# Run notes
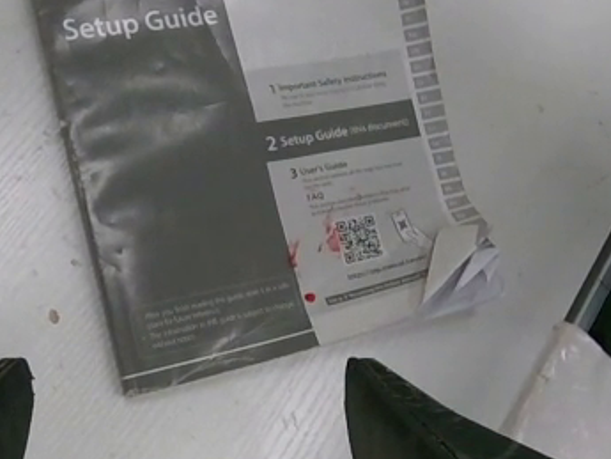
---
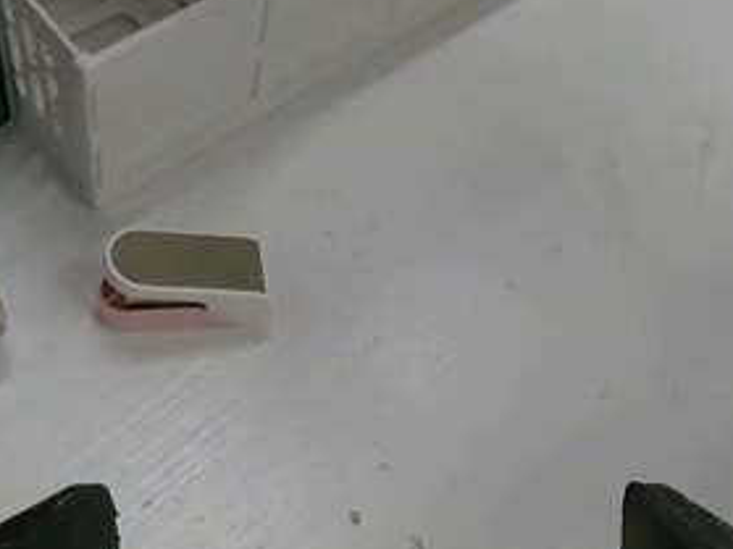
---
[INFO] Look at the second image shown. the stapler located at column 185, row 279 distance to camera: 39 centimetres
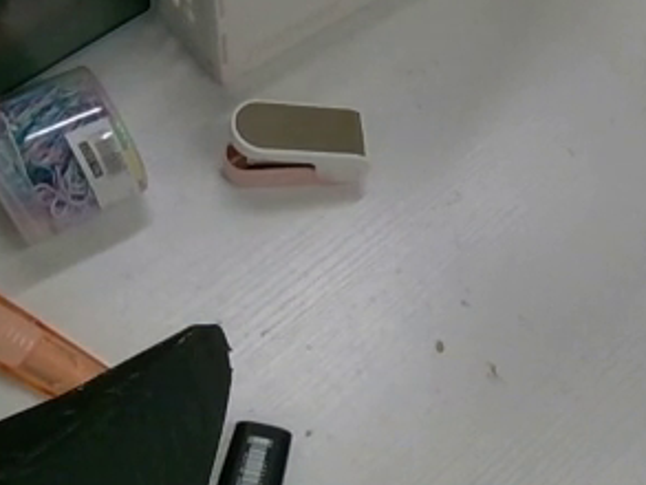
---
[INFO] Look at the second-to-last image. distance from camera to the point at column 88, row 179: 42 centimetres
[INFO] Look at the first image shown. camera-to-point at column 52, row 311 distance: 27 centimetres
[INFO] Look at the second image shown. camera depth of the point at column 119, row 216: 43 centimetres
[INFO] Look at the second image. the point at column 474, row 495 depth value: 40 centimetres
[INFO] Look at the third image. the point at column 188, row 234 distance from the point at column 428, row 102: 14 centimetres
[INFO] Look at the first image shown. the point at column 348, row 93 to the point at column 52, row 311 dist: 17 centimetres
